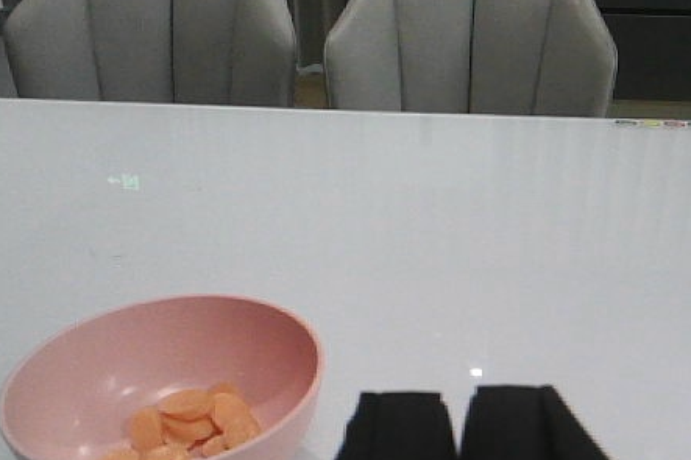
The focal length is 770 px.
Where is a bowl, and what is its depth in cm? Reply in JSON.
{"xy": [67, 403], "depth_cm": 34.8}
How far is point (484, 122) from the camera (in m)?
0.885
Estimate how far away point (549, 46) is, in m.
1.276
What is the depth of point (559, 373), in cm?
44.5
